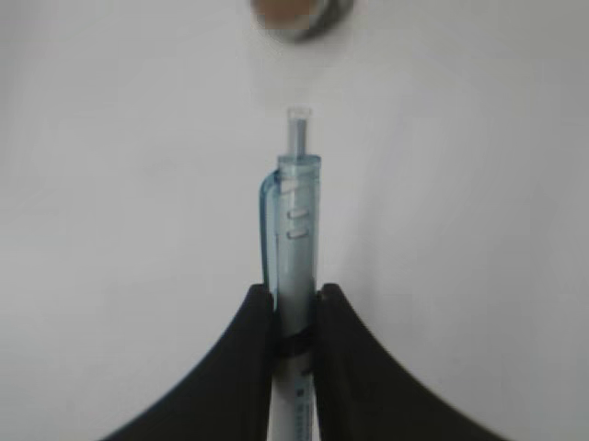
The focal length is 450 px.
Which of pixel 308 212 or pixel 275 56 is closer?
pixel 308 212

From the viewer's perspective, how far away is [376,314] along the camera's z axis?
20.9 cm

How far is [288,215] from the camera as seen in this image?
10.5cm

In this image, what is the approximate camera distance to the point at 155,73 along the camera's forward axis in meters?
0.270

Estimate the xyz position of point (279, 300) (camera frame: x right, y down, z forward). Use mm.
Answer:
(-4, 24, 109)

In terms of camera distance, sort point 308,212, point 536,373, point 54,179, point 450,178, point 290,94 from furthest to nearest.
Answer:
point 54,179
point 290,94
point 450,178
point 536,373
point 308,212

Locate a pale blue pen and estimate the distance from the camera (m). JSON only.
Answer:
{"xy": [294, 231], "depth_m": 0.105}

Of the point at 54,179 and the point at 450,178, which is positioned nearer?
the point at 450,178

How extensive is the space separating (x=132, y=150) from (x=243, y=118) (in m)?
0.069

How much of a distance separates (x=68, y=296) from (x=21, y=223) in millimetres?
58

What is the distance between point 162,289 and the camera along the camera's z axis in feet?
0.783

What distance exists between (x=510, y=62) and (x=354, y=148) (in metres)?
0.084

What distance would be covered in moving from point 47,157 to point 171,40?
10.4 centimetres

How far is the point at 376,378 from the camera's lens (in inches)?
2.95

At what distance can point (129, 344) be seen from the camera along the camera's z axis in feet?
0.775

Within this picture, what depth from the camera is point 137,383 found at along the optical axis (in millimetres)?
230

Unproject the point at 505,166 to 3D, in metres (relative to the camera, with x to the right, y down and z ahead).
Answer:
(0.097, -0.017, 0.211)

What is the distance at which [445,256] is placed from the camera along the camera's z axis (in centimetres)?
20.6
